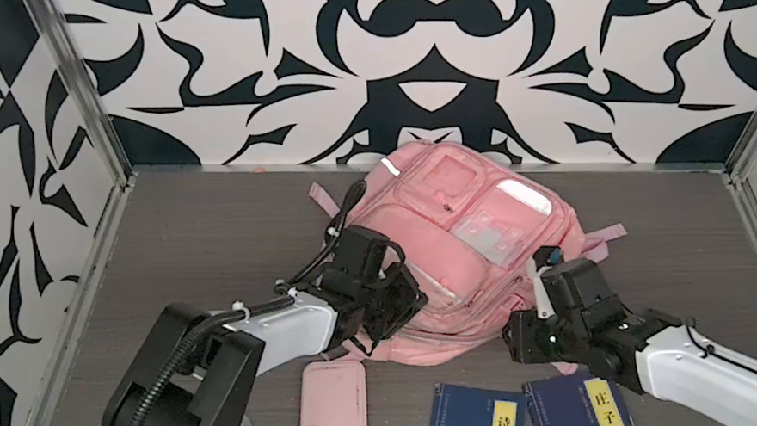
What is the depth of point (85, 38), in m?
1.06
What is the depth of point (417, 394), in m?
0.95
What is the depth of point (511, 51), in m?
1.10
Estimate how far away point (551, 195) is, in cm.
113.6
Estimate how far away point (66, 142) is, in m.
1.11
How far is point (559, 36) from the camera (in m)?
1.08
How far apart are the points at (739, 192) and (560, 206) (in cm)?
42.8
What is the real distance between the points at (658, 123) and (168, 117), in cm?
90.8
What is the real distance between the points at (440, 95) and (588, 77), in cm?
26.1
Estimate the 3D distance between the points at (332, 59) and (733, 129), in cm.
76.0
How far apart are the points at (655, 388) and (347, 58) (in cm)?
74.5
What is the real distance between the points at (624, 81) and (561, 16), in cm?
18.9
